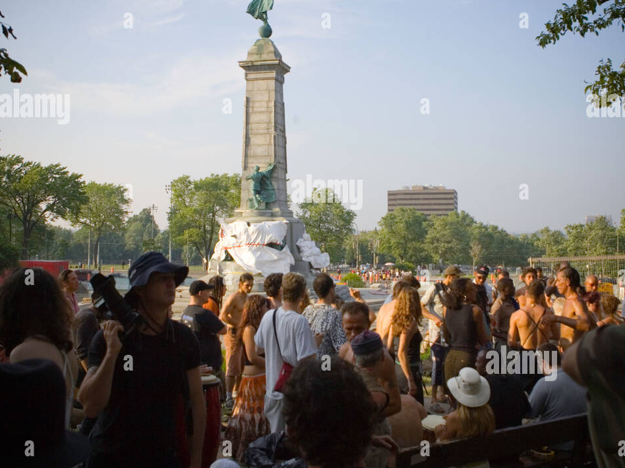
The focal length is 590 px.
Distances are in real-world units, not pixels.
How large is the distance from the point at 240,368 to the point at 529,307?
3.69 meters

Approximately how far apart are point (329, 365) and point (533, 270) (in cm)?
753

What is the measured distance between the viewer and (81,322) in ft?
19.4

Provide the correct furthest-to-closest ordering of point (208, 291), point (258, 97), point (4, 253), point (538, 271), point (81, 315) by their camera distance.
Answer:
point (4, 253) > point (258, 97) > point (538, 271) > point (208, 291) > point (81, 315)

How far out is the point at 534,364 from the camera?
717 centimetres

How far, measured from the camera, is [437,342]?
8.49 meters

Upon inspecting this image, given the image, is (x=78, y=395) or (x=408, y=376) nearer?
(x=78, y=395)

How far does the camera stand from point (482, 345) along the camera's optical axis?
7.08 meters

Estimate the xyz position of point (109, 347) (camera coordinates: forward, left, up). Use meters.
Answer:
(3.12, 1.05, -0.59)

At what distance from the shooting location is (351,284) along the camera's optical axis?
3273 centimetres

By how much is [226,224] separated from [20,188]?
1273 inches

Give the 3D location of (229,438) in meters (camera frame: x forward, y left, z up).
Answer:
(5.71, 0.79, -1.95)

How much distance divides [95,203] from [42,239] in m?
11.3

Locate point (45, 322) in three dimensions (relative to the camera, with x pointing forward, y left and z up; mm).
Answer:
(3166, 1404, -464)

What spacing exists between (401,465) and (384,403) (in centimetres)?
45

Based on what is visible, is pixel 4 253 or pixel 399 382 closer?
pixel 399 382

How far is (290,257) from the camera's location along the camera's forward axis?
2079 cm

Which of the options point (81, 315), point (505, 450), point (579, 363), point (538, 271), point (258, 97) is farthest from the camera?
point (258, 97)

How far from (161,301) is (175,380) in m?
0.45

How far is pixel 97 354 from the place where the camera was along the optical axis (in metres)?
3.33

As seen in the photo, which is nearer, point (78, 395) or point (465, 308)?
point (78, 395)

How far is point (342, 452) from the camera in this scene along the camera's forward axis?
7.96 ft

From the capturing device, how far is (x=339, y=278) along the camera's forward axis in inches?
1564
